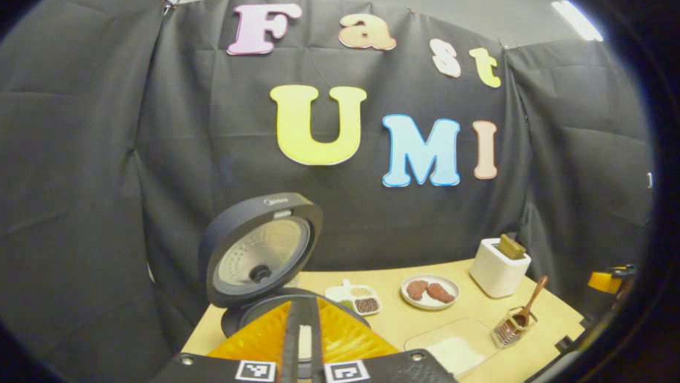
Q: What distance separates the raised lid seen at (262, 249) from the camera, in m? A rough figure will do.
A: ~0.41 metres
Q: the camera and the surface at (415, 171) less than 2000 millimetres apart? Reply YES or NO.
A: YES
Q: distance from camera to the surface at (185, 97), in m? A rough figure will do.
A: ~0.70 metres
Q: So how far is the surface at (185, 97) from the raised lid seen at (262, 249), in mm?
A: ~754 millimetres
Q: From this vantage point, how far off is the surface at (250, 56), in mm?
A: ~764 millimetres
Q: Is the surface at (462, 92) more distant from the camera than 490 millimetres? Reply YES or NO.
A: YES
